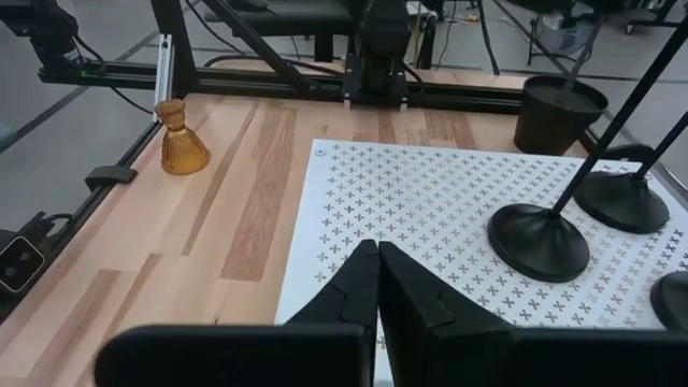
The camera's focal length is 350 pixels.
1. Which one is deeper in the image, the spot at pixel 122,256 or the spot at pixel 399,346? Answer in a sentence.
Of the spot at pixel 399,346 and the spot at pixel 122,256, the one sitting further away is the spot at pixel 122,256.
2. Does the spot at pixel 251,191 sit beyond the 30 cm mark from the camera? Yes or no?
Yes
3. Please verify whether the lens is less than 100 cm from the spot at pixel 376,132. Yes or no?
Yes
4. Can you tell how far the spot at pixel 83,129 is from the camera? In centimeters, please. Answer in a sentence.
Measured from the camera, the spot at pixel 83,129 is 211.6 cm away.
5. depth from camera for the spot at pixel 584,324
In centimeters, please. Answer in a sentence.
The spot at pixel 584,324 sits 21.0 cm from the camera.
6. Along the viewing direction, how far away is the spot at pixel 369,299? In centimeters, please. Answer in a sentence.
The distance between the camera and the spot at pixel 369,299 comes out to 6.8 cm.
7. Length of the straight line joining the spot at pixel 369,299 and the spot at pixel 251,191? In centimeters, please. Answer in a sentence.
Measured in 3D, the distance from the spot at pixel 369,299 to the spot at pixel 251,191 is 43.2 cm.
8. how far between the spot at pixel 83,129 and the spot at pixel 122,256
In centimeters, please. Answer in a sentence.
Measured in 3D, the distance from the spot at pixel 83,129 to the spot at pixel 122,256 is 224.3 cm.
